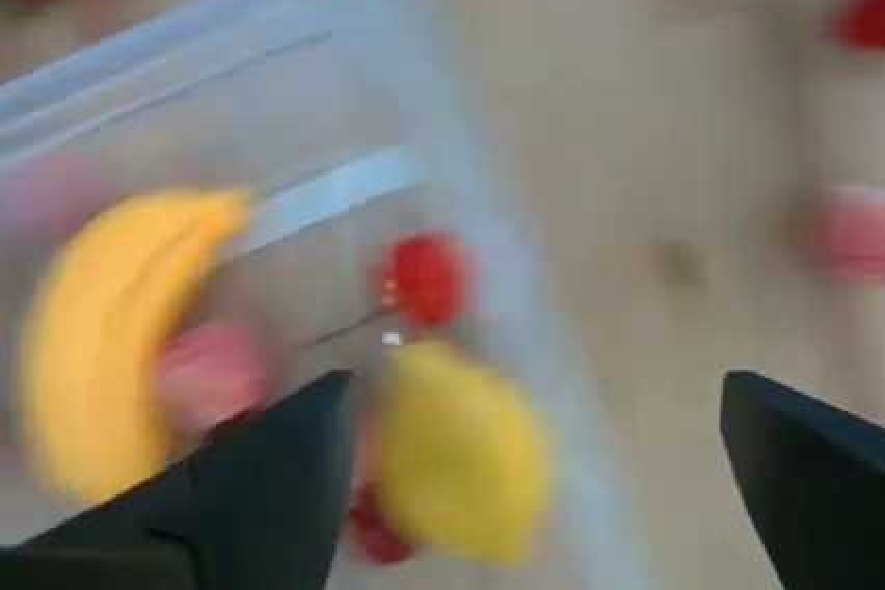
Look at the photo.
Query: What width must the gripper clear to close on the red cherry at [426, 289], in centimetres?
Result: 2.2 centimetres
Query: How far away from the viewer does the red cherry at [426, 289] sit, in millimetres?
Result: 182 millimetres
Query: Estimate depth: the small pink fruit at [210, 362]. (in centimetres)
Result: 18.9 centimetres
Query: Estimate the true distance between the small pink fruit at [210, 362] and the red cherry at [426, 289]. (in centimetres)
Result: 6.5 centimetres
